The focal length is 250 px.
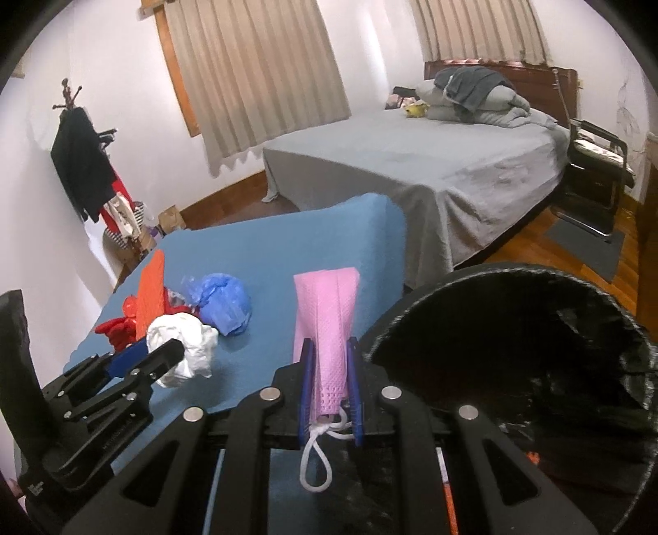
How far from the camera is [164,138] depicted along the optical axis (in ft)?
5.618

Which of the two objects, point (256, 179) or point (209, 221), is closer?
point (209, 221)

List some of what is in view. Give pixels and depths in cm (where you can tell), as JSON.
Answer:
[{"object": "black-lined trash bin", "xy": [514, 350], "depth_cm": 23.7}, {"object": "pink face mask", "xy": [329, 329], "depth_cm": 11.7}, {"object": "coat rack", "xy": [82, 165]}]

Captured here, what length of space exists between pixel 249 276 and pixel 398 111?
7.755 ft

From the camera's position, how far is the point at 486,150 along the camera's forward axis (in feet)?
2.348

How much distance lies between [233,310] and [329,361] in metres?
0.175

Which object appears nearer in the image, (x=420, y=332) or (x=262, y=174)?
(x=420, y=332)

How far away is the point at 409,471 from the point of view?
0.045 meters

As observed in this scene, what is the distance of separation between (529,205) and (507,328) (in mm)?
1092

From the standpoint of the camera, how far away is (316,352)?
11.2 cm

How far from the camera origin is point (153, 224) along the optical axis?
2.013 m

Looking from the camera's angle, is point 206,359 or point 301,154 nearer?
point 206,359

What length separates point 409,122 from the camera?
1396 millimetres

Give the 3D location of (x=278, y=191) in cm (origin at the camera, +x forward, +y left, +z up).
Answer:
(202.4, 43.6, 75.6)

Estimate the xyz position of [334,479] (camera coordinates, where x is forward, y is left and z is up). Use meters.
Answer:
(0.124, -0.003, -0.126)

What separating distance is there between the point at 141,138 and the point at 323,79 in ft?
6.277

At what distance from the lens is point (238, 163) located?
2.213 metres

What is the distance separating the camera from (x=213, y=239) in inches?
19.00
